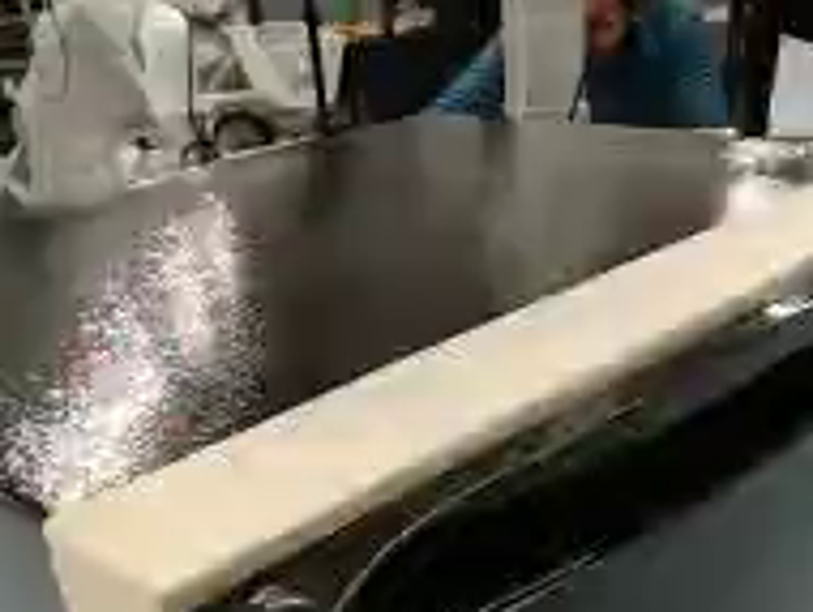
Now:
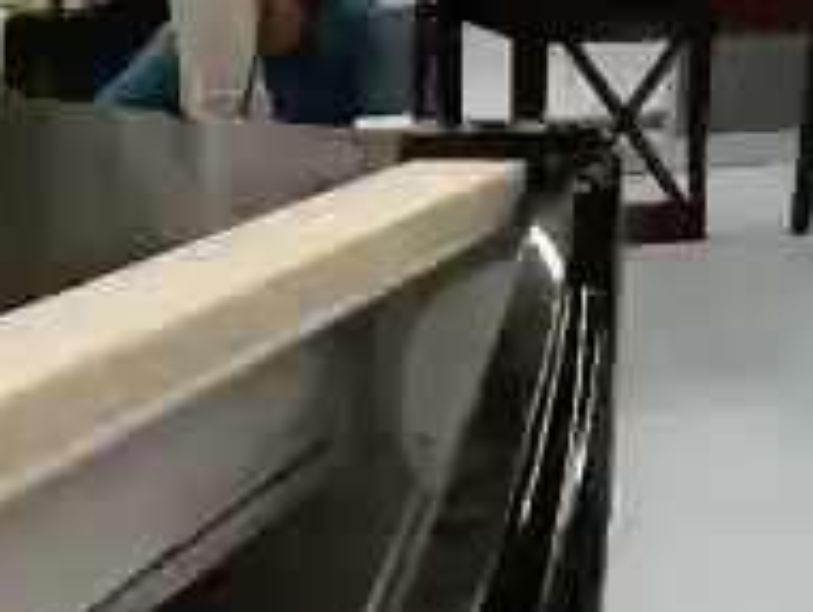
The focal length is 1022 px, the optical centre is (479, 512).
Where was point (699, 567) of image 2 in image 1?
out of view
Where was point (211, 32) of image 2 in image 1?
[540, 50]
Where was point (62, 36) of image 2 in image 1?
[389, 58]
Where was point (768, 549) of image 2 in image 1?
out of view
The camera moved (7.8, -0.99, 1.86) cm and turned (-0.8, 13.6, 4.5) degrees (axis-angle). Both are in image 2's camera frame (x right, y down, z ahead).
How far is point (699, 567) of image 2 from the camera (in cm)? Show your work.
Match in image 1: out of view, so can't triangulate
Depth ≈ 162.6 cm
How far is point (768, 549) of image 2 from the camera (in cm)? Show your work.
Match in image 1: out of view, so can't triangulate
Depth ≈ 166.9 cm
